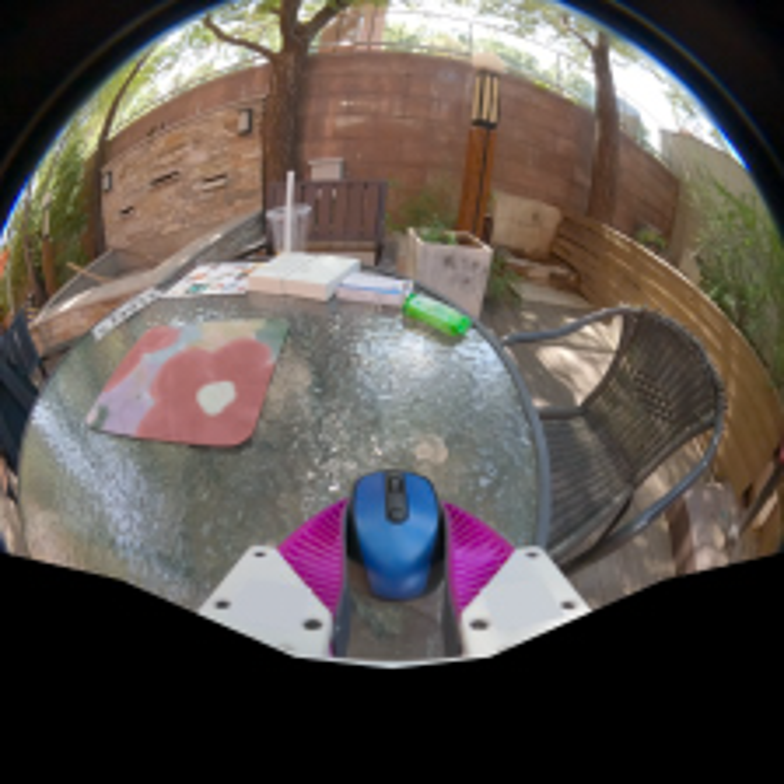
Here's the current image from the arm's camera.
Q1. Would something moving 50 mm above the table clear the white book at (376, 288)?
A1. yes

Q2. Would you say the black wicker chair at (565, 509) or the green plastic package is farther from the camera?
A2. the black wicker chair

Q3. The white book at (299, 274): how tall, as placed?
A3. 28 mm

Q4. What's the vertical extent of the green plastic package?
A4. 21 mm

